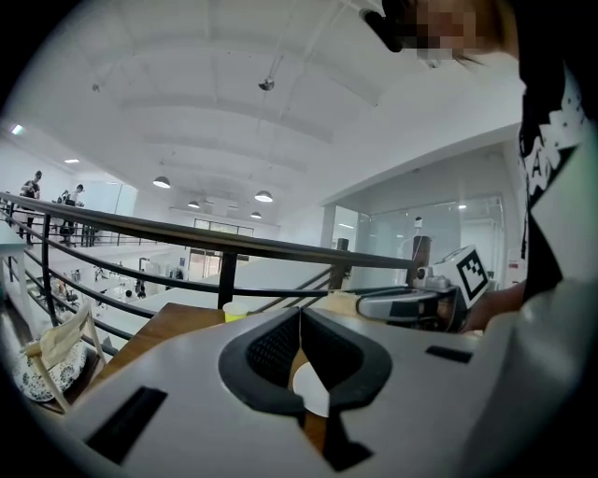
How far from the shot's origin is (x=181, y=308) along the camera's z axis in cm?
38.7

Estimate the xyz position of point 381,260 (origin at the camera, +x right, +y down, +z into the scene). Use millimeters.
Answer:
(539, 137, 830)

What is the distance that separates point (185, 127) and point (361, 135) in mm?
3990

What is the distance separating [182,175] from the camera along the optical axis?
3955mm

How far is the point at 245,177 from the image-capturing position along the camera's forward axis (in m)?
4.386

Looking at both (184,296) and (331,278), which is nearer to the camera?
(184,296)

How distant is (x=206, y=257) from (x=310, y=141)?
5.431 metres

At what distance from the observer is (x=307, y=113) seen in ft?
7.473

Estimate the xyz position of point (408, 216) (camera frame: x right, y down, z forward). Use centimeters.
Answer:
(272.1, -55.8, 294.2)

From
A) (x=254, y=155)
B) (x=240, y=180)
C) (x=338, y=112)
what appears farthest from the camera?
(x=240, y=180)

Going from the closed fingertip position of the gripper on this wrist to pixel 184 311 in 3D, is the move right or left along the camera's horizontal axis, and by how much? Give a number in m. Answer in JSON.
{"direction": "left", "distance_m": 0.394}

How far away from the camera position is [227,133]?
2.802m

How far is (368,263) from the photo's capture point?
78.7 cm

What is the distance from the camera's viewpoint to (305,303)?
209.1cm

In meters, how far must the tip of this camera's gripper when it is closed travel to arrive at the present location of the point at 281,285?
2.061

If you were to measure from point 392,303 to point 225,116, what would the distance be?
383.1 cm

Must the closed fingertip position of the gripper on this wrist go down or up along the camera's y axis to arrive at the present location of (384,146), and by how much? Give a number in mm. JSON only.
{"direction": "up", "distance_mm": 1389}

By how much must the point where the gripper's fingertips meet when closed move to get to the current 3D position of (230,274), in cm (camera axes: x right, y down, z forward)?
(-28.6, 9.2, 43.4)

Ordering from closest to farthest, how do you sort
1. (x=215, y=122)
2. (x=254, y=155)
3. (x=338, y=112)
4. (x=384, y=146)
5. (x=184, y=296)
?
(x=184, y=296), (x=384, y=146), (x=338, y=112), (x=215, y=122), (x=254, y=155)

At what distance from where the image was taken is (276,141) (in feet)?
10.097

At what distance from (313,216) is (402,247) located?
7.911 ft

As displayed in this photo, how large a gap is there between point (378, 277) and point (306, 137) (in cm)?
384.0

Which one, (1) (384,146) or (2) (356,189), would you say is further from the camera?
(2) (356,189)

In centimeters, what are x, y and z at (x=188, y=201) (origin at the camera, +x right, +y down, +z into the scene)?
(-438.5, -151.0, 475.6)

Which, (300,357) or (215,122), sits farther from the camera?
(215,122)

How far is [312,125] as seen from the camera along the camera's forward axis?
2.582m

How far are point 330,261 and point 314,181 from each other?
336.7 cm
